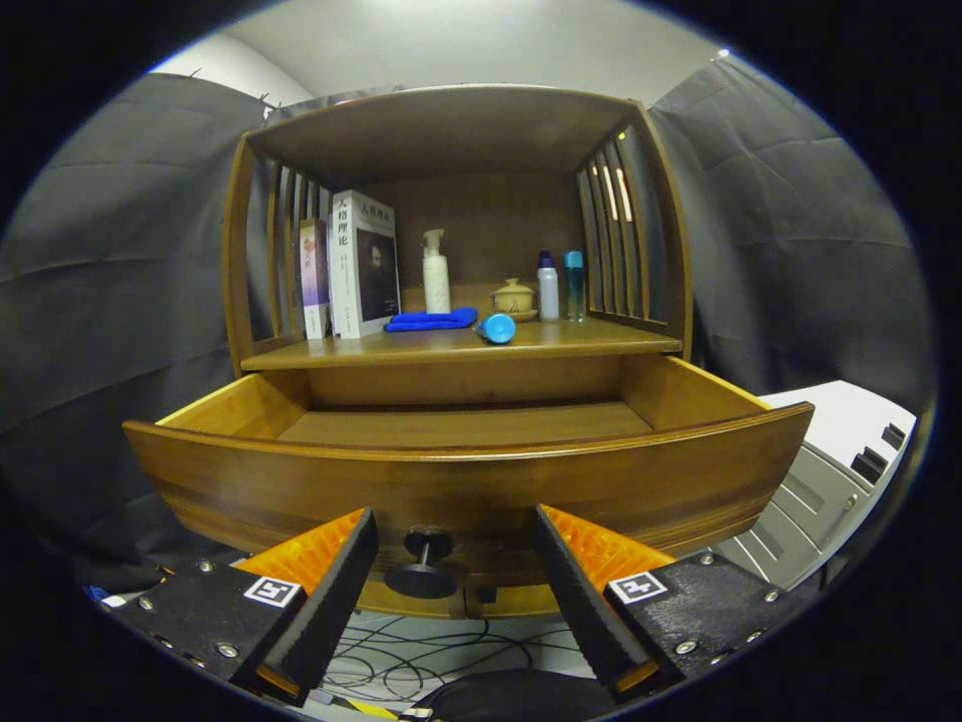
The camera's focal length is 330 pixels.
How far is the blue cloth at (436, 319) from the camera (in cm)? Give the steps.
Real size ≈ 14.8 cm
Edges: (387, 323), (476, 316)
Size in the image = sqrt((476 - 387)^2 + (323 - 316)^2) = 89 px
Distance = focal length * real size / size in the image = 330 * 14.8 / 89 = 54.9 cm
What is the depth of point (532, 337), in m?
0.39
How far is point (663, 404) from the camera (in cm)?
32.2
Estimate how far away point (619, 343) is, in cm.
31.9
